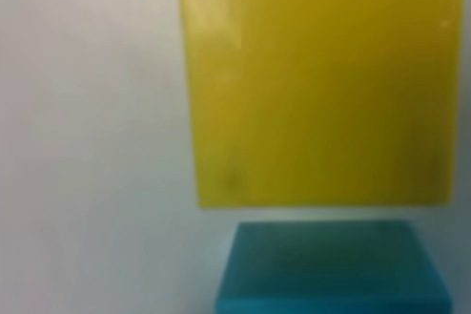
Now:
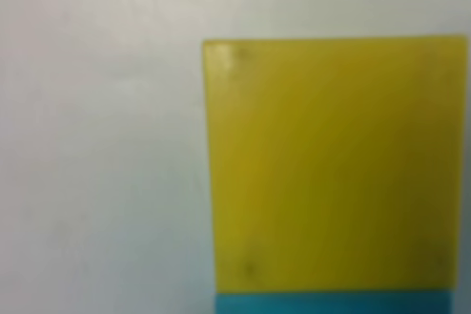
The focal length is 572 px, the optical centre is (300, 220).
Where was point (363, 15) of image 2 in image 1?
out of view
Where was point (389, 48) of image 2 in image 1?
out of view
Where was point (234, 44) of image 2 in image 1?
out of view
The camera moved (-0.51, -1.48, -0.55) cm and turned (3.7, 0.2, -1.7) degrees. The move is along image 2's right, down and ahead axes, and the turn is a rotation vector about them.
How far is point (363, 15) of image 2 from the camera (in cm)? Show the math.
Match in image 1: out of view, so can't triangulate
Depth by eye ≈ 11.5 cm
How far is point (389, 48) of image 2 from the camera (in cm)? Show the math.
Match in image 1: out of view, so can't triangulate
Depth by eye ≈ 9.3 cm
